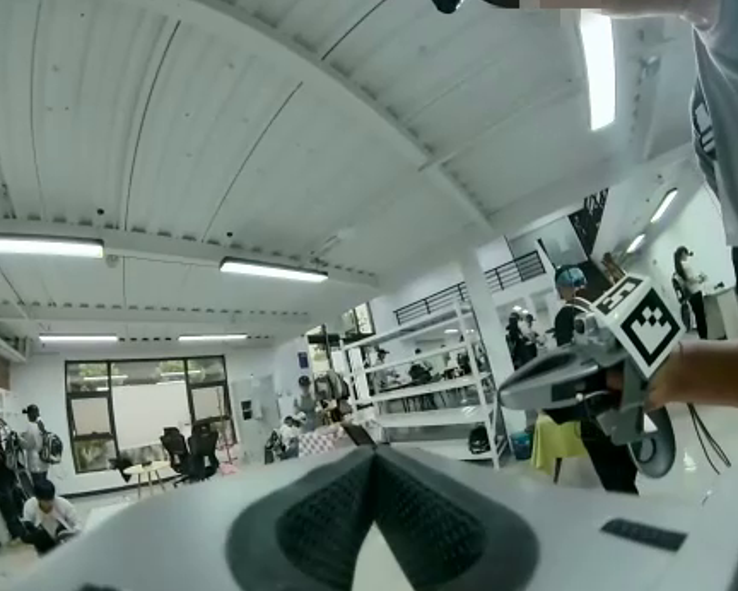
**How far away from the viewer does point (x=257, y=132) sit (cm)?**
123.0

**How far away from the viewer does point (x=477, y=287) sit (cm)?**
258.9

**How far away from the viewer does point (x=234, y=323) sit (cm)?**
354.3

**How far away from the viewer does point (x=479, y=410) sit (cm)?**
219.8

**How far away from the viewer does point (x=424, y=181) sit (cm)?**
194.1

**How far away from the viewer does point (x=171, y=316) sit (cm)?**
285.9

